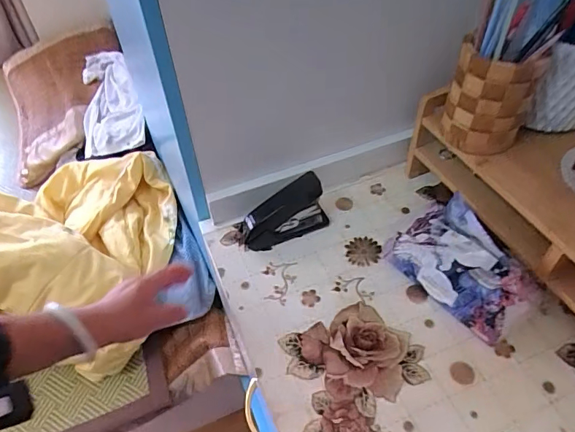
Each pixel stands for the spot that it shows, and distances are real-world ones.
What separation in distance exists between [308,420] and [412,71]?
0.547 metres

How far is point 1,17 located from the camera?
128.8 centimetres

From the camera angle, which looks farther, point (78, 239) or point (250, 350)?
point (78, 239)

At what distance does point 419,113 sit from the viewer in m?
0.625

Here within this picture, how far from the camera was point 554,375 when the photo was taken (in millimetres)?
504

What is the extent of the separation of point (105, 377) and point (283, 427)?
0.406 m

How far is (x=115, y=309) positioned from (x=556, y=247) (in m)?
0.480

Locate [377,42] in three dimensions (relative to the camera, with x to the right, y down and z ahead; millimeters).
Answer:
(118, -227, 588)

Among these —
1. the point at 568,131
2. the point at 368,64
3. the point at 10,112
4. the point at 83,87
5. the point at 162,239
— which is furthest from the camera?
the point at 10,112

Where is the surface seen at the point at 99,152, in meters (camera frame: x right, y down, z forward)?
(-0.400, -0.136, 0.958)

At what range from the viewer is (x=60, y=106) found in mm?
1058

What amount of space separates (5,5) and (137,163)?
817mm

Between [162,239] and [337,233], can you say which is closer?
[337,233]

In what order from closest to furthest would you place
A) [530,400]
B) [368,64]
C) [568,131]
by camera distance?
[530,400] < [568,131] < [368,64]

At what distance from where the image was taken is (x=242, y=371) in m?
0.755

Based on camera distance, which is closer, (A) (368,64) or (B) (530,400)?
(B) (530,400)

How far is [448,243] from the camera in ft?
1.746

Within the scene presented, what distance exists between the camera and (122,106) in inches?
39.94

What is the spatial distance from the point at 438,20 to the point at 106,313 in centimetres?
56.4

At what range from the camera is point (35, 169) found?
1034mm

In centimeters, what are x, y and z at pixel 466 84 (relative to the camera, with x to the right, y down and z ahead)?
(20.3, -14.9, 51.0)

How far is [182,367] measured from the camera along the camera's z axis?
776mm

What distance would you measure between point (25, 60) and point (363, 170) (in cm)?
106.7
